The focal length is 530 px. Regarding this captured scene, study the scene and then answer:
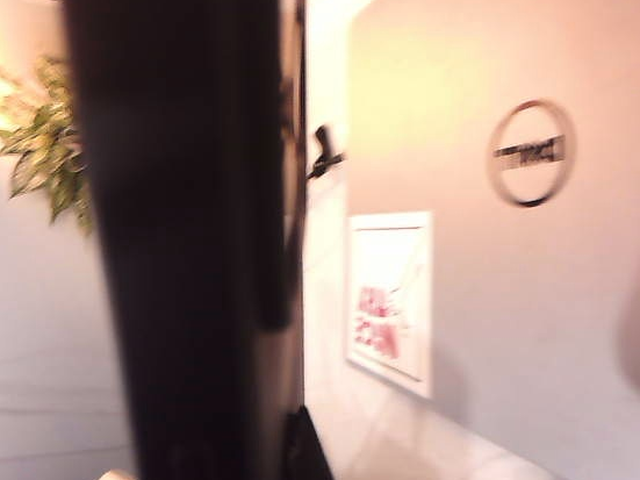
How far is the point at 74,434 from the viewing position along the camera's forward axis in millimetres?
992

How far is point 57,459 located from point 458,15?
104.6cm

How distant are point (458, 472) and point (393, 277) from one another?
10.2cm

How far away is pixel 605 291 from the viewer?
0.166 meters

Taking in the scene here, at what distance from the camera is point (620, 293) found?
0.529ft

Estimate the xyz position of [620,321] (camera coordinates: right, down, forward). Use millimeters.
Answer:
(91, 25, 161)

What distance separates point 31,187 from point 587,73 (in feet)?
3.200

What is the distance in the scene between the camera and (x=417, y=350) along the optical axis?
0.265 meters

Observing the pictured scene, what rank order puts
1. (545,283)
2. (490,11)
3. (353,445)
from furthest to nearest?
1. (353,445)
2. (490,11)
3. (545,283)

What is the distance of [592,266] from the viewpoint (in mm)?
171

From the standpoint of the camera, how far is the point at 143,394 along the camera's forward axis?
6.2 centimetres

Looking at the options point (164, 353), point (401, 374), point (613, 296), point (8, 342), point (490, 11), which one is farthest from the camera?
point (8, 342)

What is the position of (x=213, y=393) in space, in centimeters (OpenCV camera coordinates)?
(-1.3, 1.8, 6.3)

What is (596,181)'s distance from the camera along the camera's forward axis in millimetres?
169

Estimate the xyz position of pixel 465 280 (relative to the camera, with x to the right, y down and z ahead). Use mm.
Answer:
(63, 18, 231)

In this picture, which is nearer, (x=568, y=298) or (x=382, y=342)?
(x=568, y=298)

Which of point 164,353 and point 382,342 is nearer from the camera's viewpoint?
point 164,353

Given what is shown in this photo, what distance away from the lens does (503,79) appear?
0.209 meters

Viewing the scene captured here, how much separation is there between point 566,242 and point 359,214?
15.9 cm

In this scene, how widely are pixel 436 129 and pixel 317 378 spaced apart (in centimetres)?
25.9

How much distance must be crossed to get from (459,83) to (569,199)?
83 mm

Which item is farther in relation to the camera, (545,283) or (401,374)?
(401,374)

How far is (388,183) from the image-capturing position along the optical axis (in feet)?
0.966
